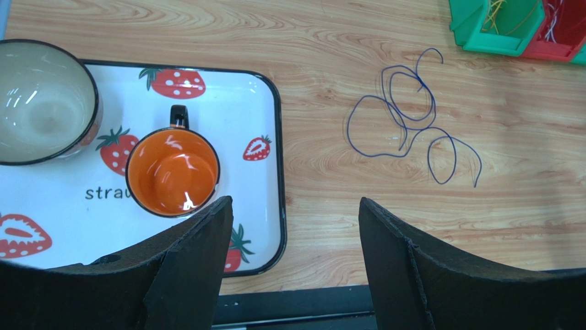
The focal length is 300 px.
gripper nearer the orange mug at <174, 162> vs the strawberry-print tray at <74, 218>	The orange mug
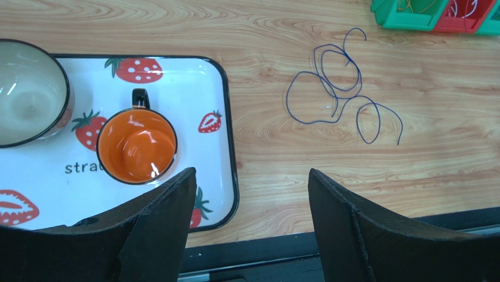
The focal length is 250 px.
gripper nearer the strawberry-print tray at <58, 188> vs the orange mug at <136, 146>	The orange mug
